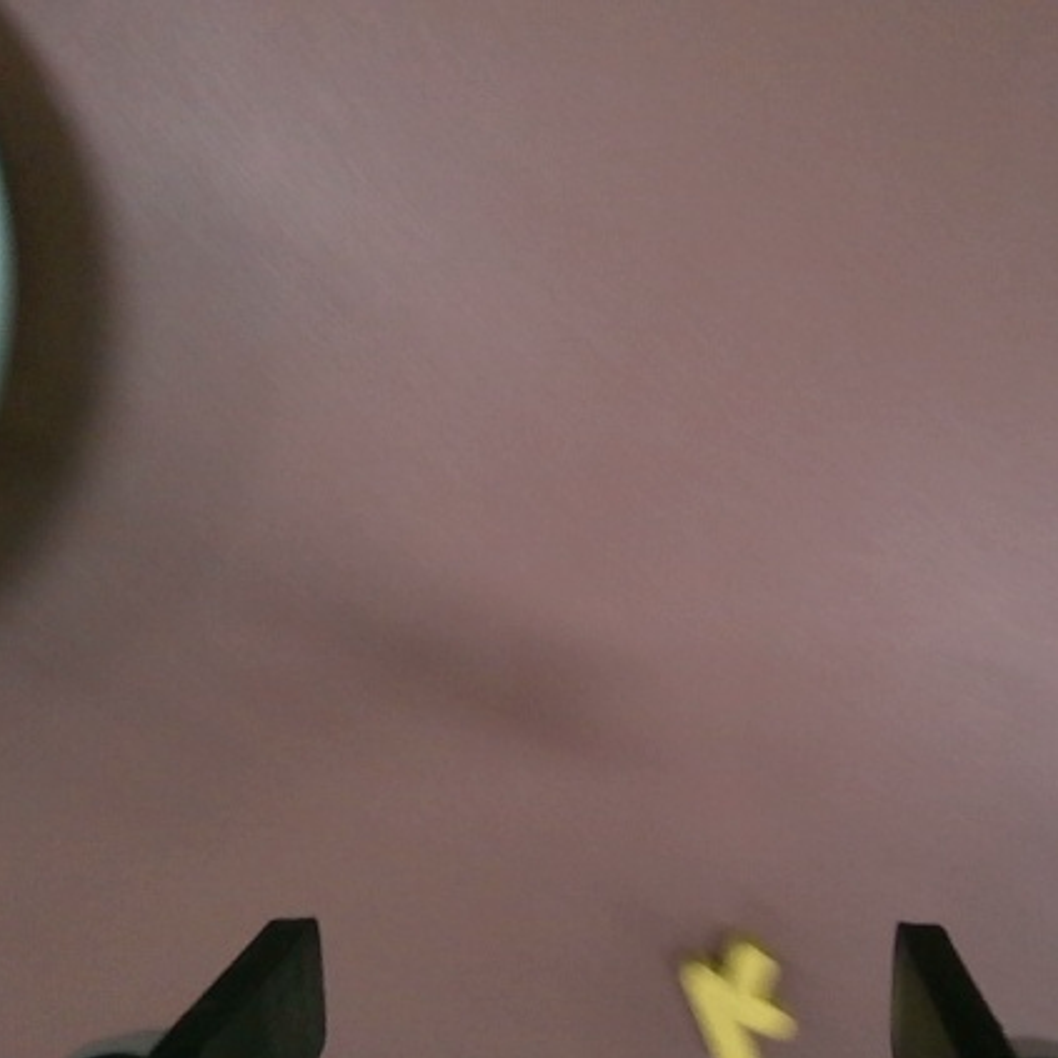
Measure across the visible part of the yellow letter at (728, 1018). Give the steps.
Actual span ≈ 2.2 cm
Edges: (699, 1031), (777, 999)
Span in pixels = √((777 − 699)² + (1031 − 999)²) = 84 px
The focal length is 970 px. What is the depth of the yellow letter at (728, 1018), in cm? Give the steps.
Depth = focal length × actual span ÷ span in pixels = 970 × 2.2 ÷ 84 = 25.4 cm
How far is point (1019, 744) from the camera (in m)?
0.254
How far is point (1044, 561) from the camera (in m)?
0.247
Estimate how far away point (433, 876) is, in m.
0.251
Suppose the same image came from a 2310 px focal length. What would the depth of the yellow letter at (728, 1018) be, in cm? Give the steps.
Depth = focal length × actual span ÷ span in pixels = 2310 × 2.2 ÷ 84 = 60.5 cm
